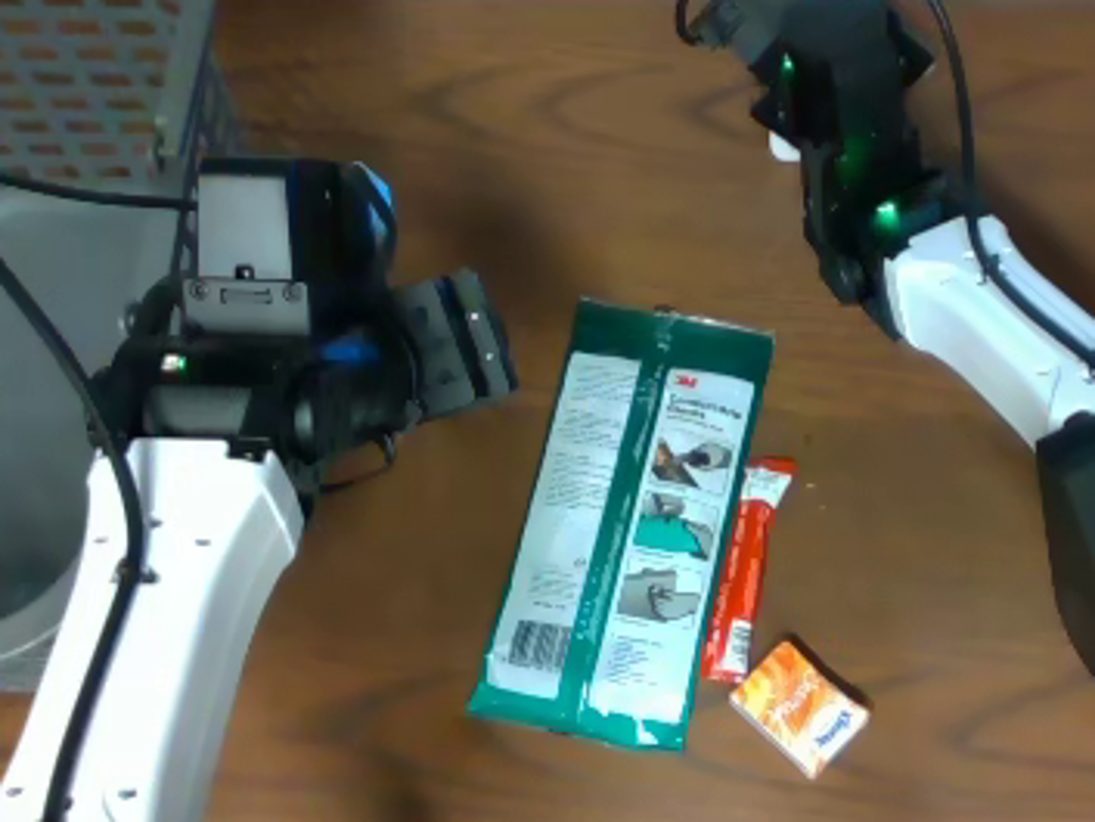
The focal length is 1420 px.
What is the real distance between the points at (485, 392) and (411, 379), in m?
0.04
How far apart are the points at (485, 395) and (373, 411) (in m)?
0.07
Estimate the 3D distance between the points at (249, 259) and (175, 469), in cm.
11.1
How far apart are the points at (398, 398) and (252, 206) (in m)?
0.14
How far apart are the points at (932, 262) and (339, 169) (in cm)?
28.5
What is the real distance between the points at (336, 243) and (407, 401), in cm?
10.9
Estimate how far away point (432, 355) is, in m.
0.70
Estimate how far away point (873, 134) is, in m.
0.74
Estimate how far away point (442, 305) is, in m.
0.69
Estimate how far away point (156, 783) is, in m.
0.44
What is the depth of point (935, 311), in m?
0.70
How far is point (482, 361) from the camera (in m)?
0.71
